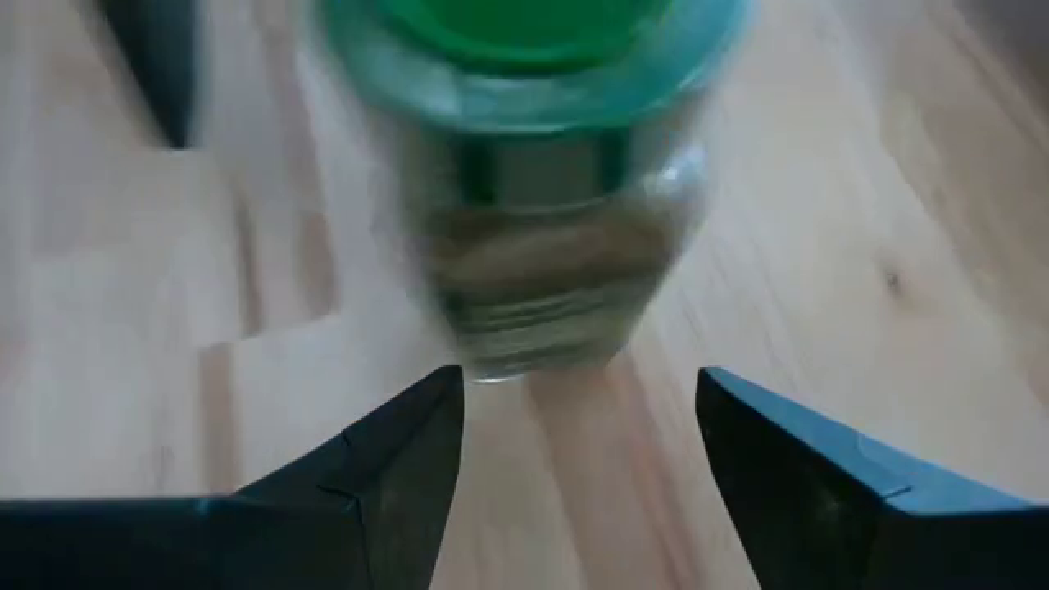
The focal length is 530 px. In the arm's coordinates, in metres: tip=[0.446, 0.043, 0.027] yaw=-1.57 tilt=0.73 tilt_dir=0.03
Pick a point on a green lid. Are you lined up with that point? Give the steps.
Green lid: at (504, 35)
Going straight down, the gripper lands at: (576, 414)
Gap right in the picture ~ -0.013 m
Gap up in the picture ~ 0.028 m
Picture right, in the arm's axes = (cos(yaw), sin(yaw)) = (cos(-1.57), sin(-1.57)) = (0.001, -1.000)
Picture up, in the arm's axes = (-sin(yaw), cos(yaw)) = (1.000, 0.001)
Move = gap right * picture right + gap up * picture up = -0.013 * (0.001, -1.000) + 0.028 * (1.000, 0.001) = (0.028, 0.013) m
Target = tip + move = (0.446, 0.043) + (0.028, 0.013) = (0.474, 0.056) m
Length of the move = sqrt(0.028**2 + 0.013**2) = 0.031 m
Lined up (within 0.02 m)? 0.031 >= 0.02, so no
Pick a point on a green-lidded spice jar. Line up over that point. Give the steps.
Green-lidded spice jar: at (533, 95)
Going straight down, the gripper lands at: (576, 414)
Gap right in the picture ~ -0.010 m
Gap up in the picture ~ 0.022 m
Picture right, in the arm's axes = (cos(yaw), sin(yaw)) = (cos(-1.57), sin(-1.57)) = (0.001, -1.000)
Picture up, in the arm's axes = (-sin(yaw), cos(yaw)) = (1.000, 0.001)
Move = gap right * picture right + gap up * picture up = -0.010 * (0.001, -1.000) + 0.022 * (1.000, 0.001) = (0.022, 0.010) m
Target = tip + move = (0.446, 0.043) + (0.022, 0.010) = (0.468, 0.053) m
Length of the move = sqrt(0.022**2 + 0.010**2) = 0.024 m
Lined up before moving (within 0.02 m)? 0.024 >= 0.02, so no
